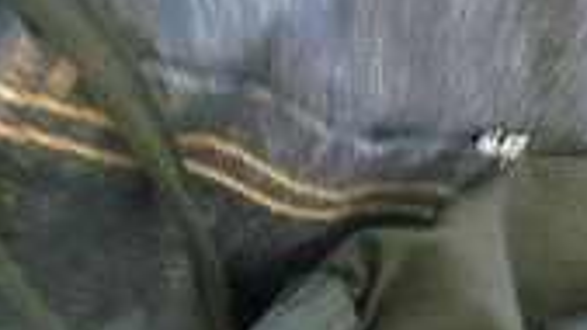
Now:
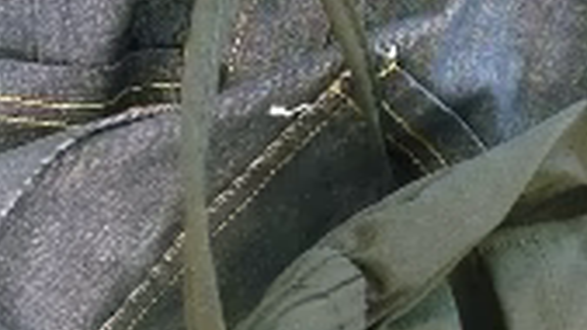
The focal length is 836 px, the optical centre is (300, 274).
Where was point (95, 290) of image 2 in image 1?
out of view
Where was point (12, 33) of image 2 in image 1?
out of view
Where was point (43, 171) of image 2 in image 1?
out of view
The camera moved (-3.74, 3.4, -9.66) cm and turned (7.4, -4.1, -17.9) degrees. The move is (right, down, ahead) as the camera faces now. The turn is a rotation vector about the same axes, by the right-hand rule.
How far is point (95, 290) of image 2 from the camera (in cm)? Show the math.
Same point in image 1: out of view, so can't triangulate
Estimated depth ~ 26.1 cm
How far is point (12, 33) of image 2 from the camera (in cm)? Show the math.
Same point in image 1: out of view, so can't triangulate
Estimated depth ~ 24.6 cm
